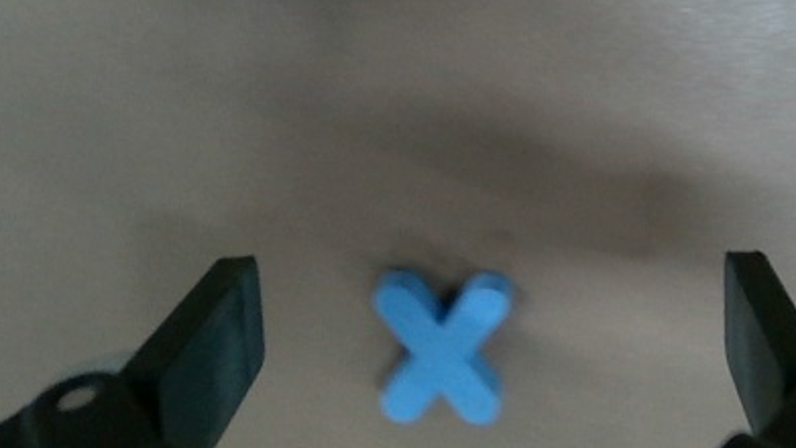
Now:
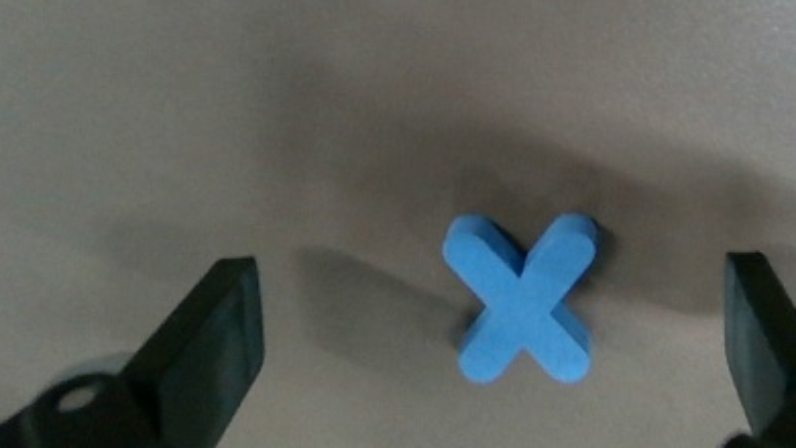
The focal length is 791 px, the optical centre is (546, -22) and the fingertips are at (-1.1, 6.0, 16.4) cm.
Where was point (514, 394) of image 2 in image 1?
[429, 433]
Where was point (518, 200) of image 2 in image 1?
[443, 255]
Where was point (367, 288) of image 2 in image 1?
[304, 330]
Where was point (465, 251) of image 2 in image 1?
[392, 301]
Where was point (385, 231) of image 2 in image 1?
[324, 278]
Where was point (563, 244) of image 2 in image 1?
[480, 299]
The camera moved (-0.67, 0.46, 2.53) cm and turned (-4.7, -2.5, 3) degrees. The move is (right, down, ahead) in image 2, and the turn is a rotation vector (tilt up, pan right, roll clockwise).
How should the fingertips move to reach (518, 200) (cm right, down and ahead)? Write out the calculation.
Match in image 1: (443, 255)
Lens distortion: small
Corrected for the turn = (443, 255) rotated by (4.7, 2.5, -3) degrees = (493, 187)
Disparity in x = 493 − 518 = -25 px
Pixels from centre = 493 − 546 = -53 px
Depth = (focal length × move right − pixels from centre × move ahead) / disparity = (791 × (-0.67) − (-53) × 2.53) / (-25) = (-529.97 − (-134.09)) / (-25) = -395.88 / (-25) = 15.8 cm
Right of the camera = (x − centre x) × depth / focal length = (518 − 546) × 15.8 / 791 = -0.6 cm
Down from the camera = (y − centre y) × depth / focal length = (200 − (-22)) × 15.8 / 791 = 4.4 cm
Offset = (right, down, depth) − fingertips = (-0.6, 4.4, 15.8) − (-1.1, 6.0, 16.4) = (0.5, -1.6, -0.6) cm
Between the fingers? maybe
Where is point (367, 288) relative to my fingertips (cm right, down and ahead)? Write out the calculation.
Match in image 1: (304, 330)
Lens distortion: small, but the parallax is too slight for a reliable depth
Depth by eye ≈ 15.3 cm
Right of the camera = (x − centre x) × depth / focal length = (367 − 546) × 15.3 / 791 = -3.5 cm
Down from the camera = (y − centre y) × depth / focal length = (288 − (-22)) × 15.3 / 791 = 6.0 cm
Offset = (right, down, depth) − fingertips = (-3.5, 6.0, 15.3) − (-1.1, 6.0, 16.4) = (-2.4, 0.0, -1.1) cm
Between the fingers? maybe
